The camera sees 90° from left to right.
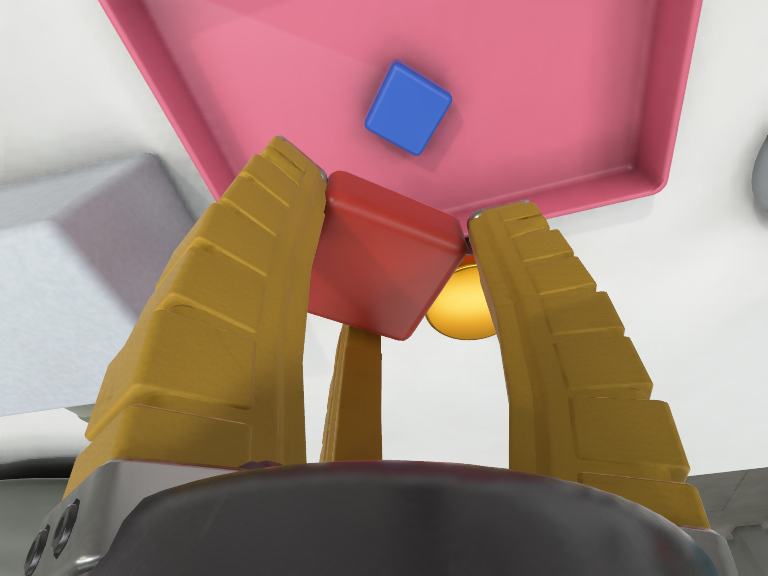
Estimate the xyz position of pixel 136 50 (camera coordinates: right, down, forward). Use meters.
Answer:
(-0.154, -0.148, 0.238)

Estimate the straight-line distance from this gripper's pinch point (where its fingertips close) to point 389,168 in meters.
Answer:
0.209

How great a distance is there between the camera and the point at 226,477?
0.033 m

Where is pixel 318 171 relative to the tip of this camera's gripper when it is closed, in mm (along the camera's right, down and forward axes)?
(-20, -24, -20)

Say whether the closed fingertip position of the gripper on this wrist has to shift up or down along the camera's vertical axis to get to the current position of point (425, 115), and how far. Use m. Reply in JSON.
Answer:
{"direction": "up", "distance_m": 0.113}

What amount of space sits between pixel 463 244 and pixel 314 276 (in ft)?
0.163

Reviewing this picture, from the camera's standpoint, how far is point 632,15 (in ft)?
0.848

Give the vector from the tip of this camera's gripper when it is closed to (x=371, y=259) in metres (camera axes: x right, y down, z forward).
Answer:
(-0.004, 0.002, -0.013)

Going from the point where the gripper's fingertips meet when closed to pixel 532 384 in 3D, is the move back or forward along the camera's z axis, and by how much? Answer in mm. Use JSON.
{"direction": "back", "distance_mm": 62}

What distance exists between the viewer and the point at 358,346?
13.9 cm

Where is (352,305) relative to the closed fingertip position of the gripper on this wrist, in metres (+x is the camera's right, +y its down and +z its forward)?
(-0.011, 0.018, -0.001)

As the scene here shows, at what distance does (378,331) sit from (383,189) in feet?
0.169

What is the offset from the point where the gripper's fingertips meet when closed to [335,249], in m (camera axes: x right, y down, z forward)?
(-0.016, -0.001, -0.015)

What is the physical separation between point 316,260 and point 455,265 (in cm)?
4.5

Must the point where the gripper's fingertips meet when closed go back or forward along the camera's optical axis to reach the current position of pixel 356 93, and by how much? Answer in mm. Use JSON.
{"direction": "forward", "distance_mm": 153}

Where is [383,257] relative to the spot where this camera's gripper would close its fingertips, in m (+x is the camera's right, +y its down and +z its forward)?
(0.000, 0.002, -0.013)

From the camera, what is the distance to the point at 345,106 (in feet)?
0.965

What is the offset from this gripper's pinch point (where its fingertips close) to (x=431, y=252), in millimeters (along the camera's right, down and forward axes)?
(15, 0, -15)

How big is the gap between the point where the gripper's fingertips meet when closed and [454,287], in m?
0.170

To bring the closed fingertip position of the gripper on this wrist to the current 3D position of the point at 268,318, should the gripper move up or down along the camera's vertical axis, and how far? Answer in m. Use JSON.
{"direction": "down", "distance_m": 0.017}
